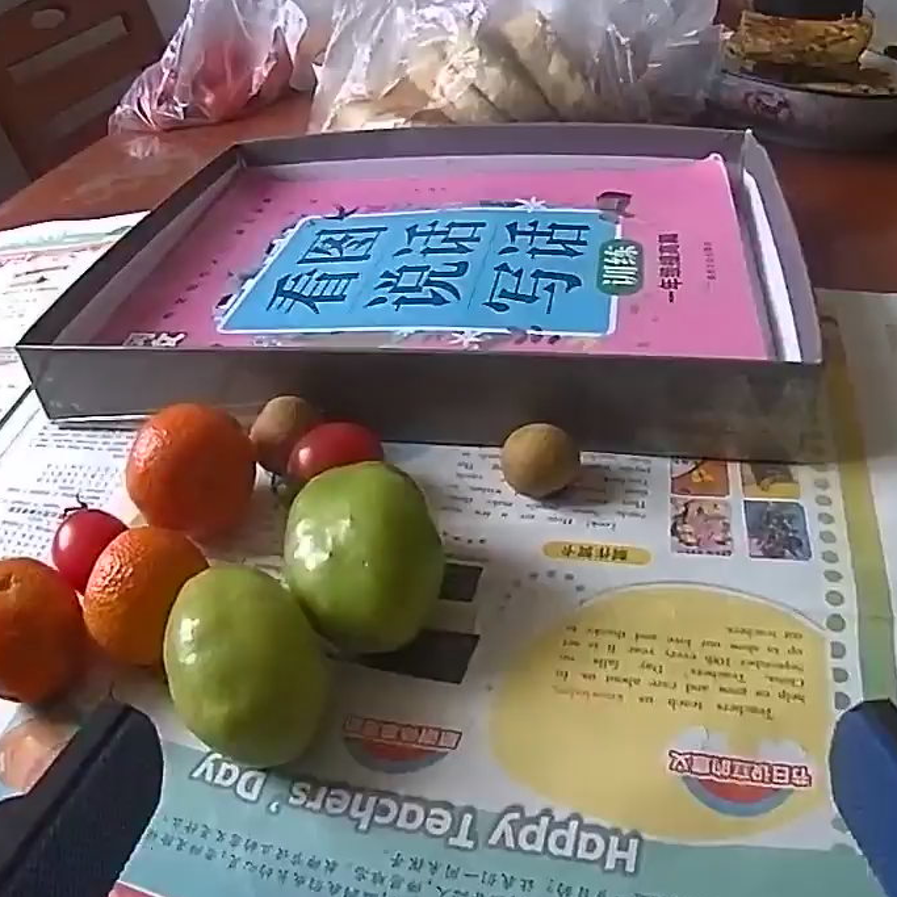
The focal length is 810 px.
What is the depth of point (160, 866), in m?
0.166
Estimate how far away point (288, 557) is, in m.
0.205
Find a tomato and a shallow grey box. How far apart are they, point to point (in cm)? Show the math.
Tomato: pixel (338, 443), depth ~ 24.3 cm
Shallow grey box: pixel (695, 407), depth ~ 24.9 cm
Difference in the image plane ~ 11.2 cm
Depth difference = 24.9 - 24.3 = 0.6 cm
Straight-line distance = sqrt(difference in the image plane**2 + depth difference**2) = sqrt(11.2**2 + 0.6**2) = 11.2 cm
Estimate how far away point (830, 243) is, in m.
0.380
